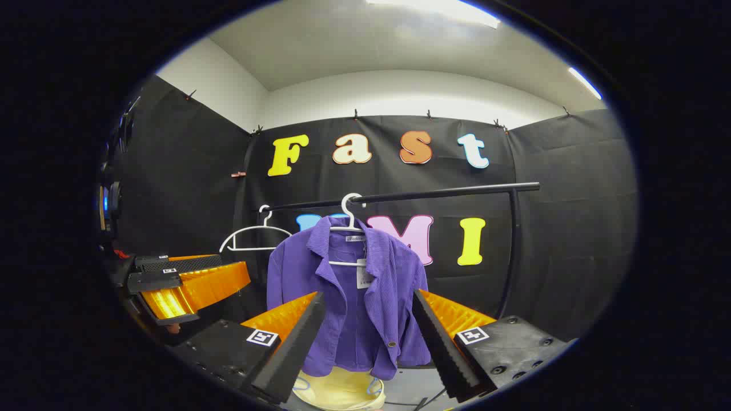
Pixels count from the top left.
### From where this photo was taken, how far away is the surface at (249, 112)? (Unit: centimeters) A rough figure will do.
About 125 cm

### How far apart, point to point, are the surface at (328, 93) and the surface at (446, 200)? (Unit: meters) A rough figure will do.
About 1.51 m

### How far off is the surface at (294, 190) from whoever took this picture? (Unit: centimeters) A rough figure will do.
About 99 cm

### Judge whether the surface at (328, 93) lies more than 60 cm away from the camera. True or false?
True

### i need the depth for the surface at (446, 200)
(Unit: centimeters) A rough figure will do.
About 91 cm

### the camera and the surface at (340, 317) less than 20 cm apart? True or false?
False

